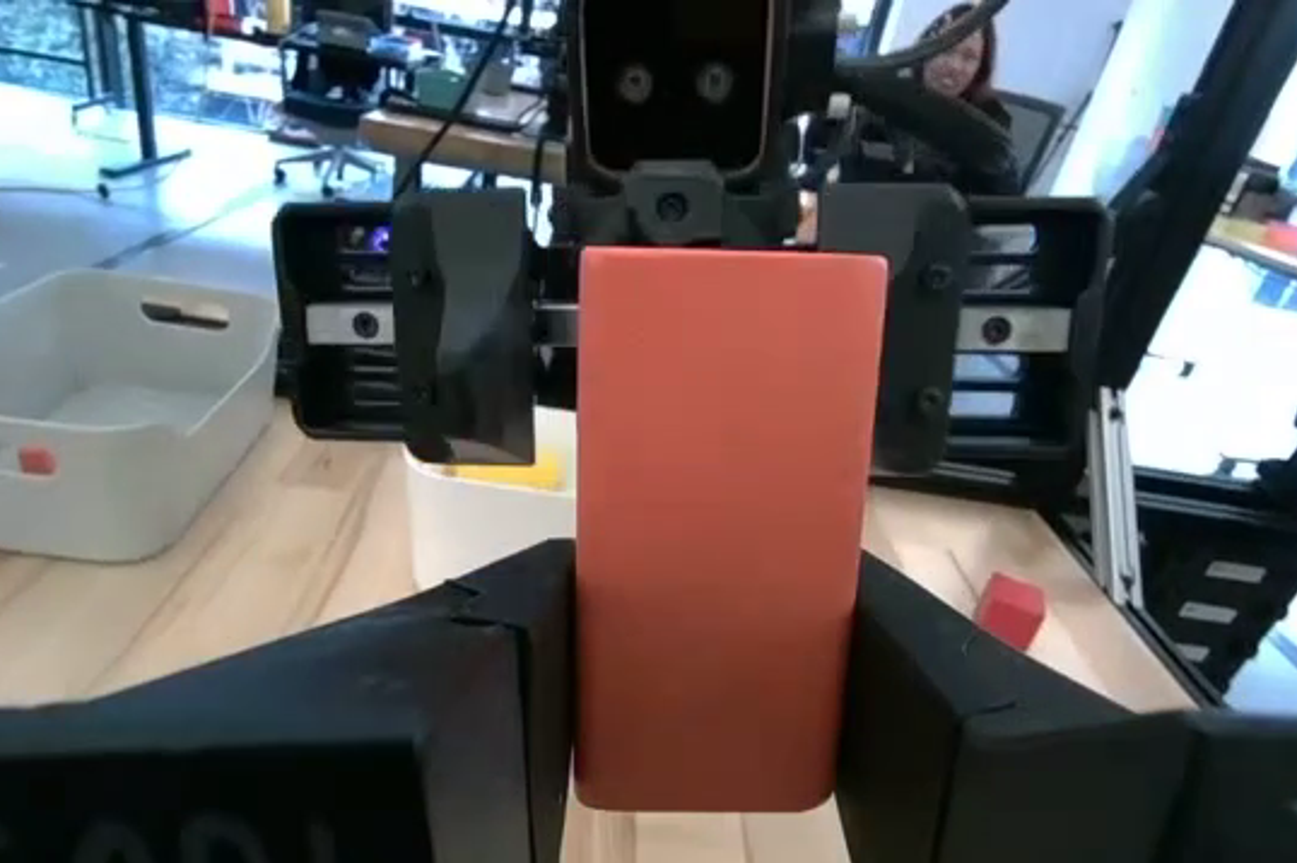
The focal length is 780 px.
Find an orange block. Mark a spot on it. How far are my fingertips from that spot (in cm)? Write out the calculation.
Where the fingertips would meet: pixel (685, 578), depth ≈ 11.0 cm
Orange block: pixel (731, 336), depth ≈ 8.2 cm
Ahead = object depth - fingertip depth = 8.2 - 11.0 = -2.8 cm
Right of the fingertips ≈ 0.2 cm
Down from the fingertips ≈ -3.0 cm
Straight-line distance = sqrt(ahead^2 + right^2 + down^2) = sqrt((-2.8)^2 + 0.2^2 + (-3.0)^2) = 4.1 cm
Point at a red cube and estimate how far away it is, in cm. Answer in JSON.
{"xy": [1008, 613], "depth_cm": 44.6}
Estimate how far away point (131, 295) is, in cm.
52.2
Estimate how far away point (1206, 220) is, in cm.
51.0
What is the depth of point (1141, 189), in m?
0.52
